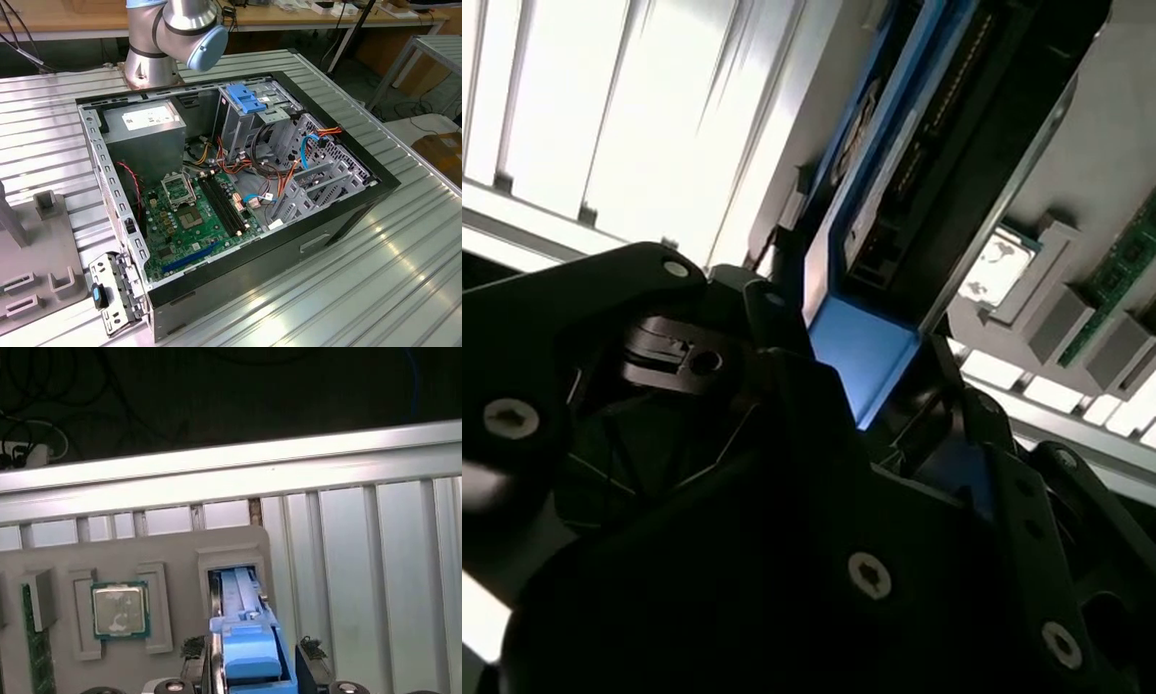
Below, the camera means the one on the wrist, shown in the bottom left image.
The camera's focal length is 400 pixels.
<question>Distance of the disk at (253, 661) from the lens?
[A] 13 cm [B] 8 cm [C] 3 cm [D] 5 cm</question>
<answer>[A]</answer>
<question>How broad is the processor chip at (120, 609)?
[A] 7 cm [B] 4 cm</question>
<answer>[B]</answer>
